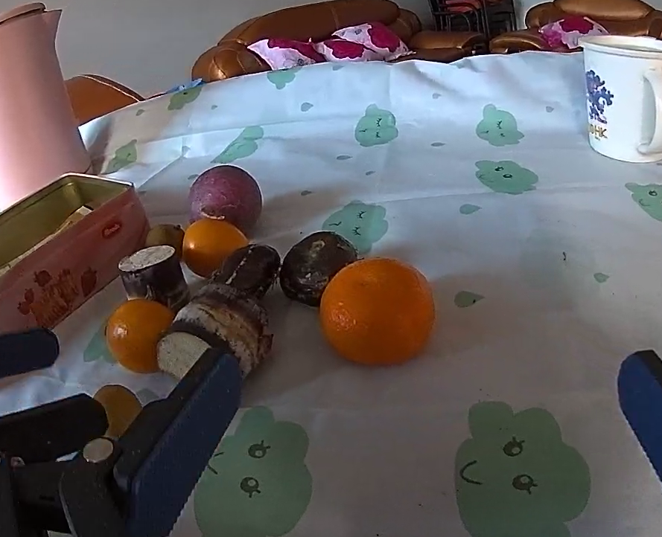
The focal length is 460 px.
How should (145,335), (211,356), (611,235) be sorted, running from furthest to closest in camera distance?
(611,235)
(145,335)
(211,356)

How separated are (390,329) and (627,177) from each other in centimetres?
24.0

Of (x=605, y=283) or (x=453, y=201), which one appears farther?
(x=453, y=201)

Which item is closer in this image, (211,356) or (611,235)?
(211,356)

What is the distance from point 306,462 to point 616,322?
0.479 ft

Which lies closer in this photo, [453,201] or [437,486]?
[437,486]

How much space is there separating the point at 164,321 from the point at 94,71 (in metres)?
2.649

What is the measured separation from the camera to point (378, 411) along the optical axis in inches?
6.68

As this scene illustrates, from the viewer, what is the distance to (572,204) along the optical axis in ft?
0.865

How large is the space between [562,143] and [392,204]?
17.9cm

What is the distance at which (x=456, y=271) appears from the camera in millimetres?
233

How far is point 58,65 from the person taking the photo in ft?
1.445

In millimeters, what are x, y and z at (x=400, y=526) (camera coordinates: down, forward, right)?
(84, 129, 18)

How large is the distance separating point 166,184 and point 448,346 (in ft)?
1.104

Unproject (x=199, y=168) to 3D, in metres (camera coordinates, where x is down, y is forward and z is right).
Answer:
(-0.099, 0.455, -0.139)

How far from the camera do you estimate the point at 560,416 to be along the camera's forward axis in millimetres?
147

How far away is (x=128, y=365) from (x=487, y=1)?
419.6 centimetres

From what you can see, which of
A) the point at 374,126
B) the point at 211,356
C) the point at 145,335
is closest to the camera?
the point at 211,356

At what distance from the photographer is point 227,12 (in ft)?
8.769

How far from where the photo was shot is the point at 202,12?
8.354 ft

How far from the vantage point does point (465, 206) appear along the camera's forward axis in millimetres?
287

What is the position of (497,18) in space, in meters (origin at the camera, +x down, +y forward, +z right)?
(-2.246, 3.462, 1.417)

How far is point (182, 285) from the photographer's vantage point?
0.797 ft
